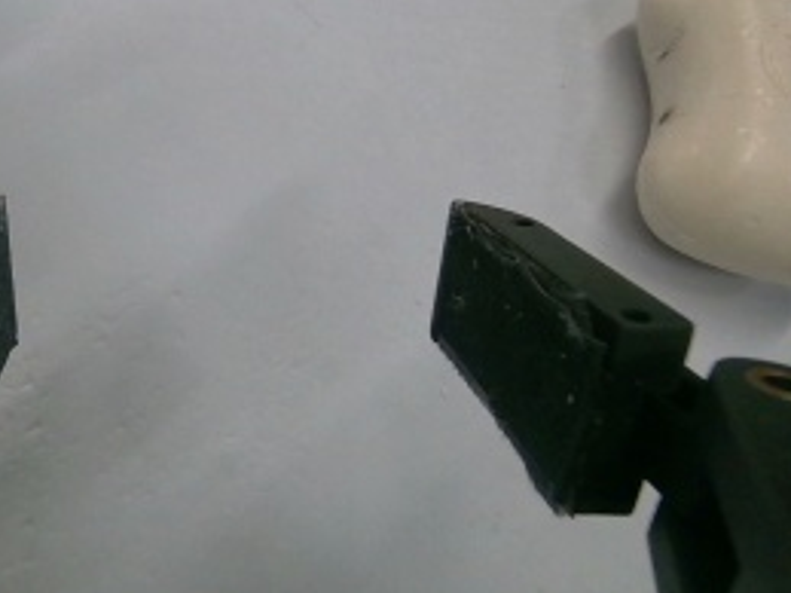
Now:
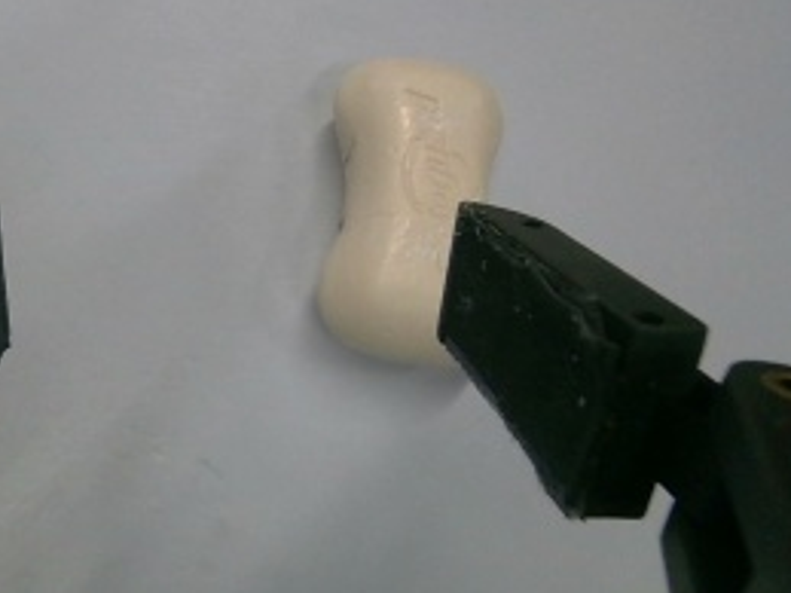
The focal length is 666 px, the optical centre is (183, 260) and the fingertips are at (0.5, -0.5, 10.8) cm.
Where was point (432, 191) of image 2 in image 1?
out of view
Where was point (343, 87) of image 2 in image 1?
out of view
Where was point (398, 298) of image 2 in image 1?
[765, 183]
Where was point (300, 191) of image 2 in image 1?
[588, 93]
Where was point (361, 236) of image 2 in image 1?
[707, 120]
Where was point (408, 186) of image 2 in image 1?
[770, 72]
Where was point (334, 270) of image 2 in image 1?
[664, 159]
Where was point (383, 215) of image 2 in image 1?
[737, 98]
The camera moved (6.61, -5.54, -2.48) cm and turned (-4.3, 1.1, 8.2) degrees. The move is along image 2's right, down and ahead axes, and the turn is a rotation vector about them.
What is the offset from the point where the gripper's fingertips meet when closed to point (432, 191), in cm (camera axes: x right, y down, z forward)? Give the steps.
Match in image 1: out of view, so can't triangulate
Estimated depth ≈ 17.7 cm
Right of the camera = (x - centre x) × depth / focal length = (432 - 183) × 17.7 / 666 = 6.6 cm
Down from the camera = (y - centre y) × depth / focal length = (191 - 260) × 17.7 / 666 = -1.8 cm
From the fingertips = (right, down, depth) - fingertips = (6.6, -1.8, 17.7) - (0.5, -0.5, 10.8) = (6.1, -1.3, 6.9) cm
If I closed now, would that point be between the fingertips? no
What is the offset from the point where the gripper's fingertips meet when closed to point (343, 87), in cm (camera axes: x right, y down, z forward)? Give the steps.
Match in image 1: out of view, so can't triangulate
Estimated depth ≈ 20.1 cm
Right of the camera = (x - centre x) × depth / focal length = (343 - 183) × 20.1 / 666 = 4.8 cm
Down from the camera = (y - centre y) × depth / focal length = (87 - 260) × 20.1 / 666 = -5.2 cm
From the fingertips = (right, down, depth) - fingertips = (4.8, -5.2, 20.1) - (0.5, -0.5, 10.8) = (4.3, -4.7, 9.3) cm
If I closed now, would that point be between the fingertips? no
